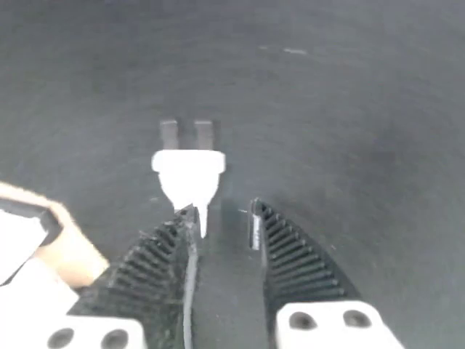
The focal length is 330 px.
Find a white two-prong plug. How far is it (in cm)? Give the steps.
Pixel: (189, 172)
Opposite edges: (152, 166), (218, 182)
Size in pixels = √((218 − 152)² + (182 − 166)²) = 68 px
True size ≈ 2.8 cm
Distance = focal length × true size ÷ size in pixels = 330 × 2.8 ÷ 68 = 13.6 cm
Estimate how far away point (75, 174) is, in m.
0.14
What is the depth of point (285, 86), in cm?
12.4
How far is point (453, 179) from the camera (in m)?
0.14
